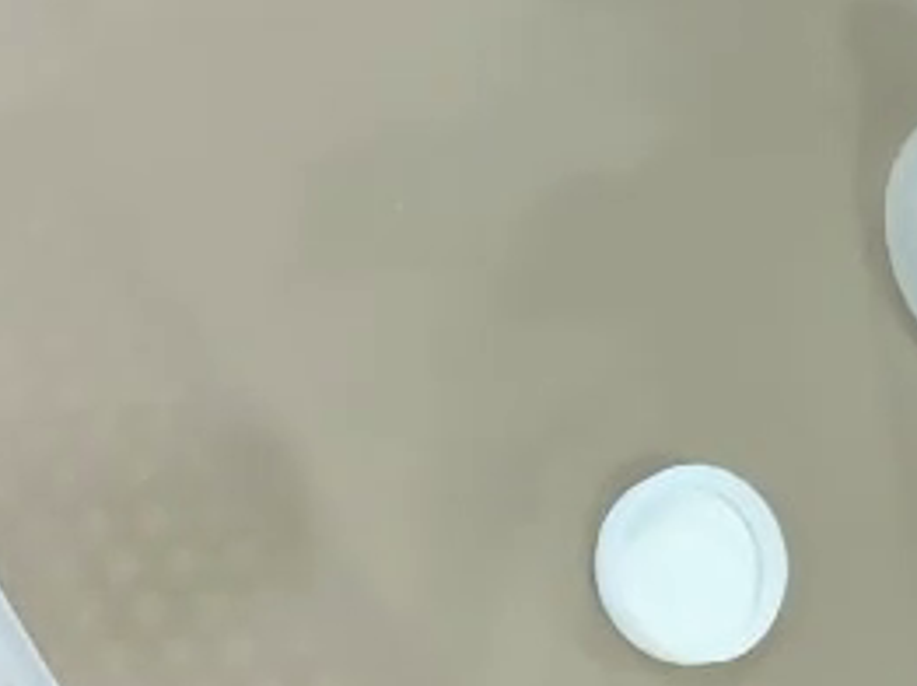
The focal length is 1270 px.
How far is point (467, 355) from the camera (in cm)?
33.4
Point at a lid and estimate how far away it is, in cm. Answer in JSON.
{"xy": [691, 565], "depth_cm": 33.7}
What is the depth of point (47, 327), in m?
0.291
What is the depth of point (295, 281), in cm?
32.0
